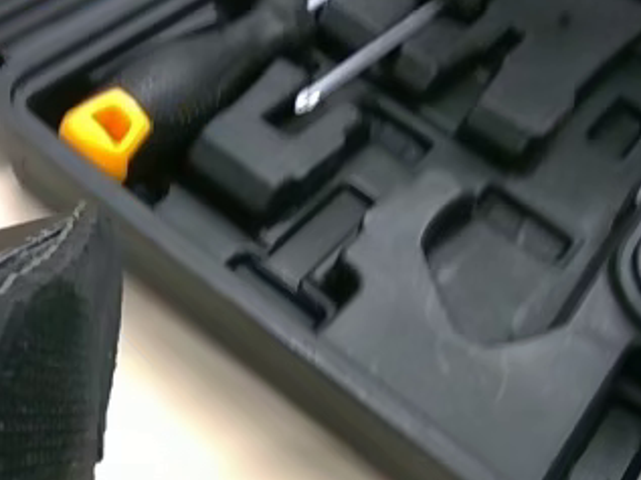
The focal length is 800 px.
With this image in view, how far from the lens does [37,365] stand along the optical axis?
0.221 ft

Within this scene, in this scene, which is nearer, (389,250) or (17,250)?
(17,250)

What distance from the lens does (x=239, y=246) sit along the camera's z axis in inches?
8.10

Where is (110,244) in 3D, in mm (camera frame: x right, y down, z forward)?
(-24, 1, 93)

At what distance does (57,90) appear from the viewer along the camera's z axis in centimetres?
20.5

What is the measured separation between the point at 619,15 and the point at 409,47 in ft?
0.274

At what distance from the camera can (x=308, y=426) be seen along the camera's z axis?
7.45 inches

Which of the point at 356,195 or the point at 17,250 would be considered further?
the point at 356,195

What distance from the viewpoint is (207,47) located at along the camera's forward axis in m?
0.225

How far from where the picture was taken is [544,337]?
0.194 metres

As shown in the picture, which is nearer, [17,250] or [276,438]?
[17,250]

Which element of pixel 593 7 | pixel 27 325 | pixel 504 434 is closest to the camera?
pixel 27 325

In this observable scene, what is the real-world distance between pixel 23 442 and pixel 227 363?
133 mm

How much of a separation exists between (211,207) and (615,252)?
10.8 cm

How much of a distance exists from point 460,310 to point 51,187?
10.7cm

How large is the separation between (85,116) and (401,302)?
89 millimetres

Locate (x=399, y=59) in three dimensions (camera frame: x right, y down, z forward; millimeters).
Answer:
(24, -54, 245)

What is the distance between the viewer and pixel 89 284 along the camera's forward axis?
82 millimetres

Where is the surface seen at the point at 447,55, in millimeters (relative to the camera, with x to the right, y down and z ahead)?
(39, -56, 247)

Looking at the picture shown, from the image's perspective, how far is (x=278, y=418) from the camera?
190 mm

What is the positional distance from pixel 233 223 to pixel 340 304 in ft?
0.119

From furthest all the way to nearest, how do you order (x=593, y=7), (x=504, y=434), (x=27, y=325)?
1. (x=593, y=7)
2. (x=504, y=434)
3. (x=27, y=325)

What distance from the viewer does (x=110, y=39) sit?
0.216 m
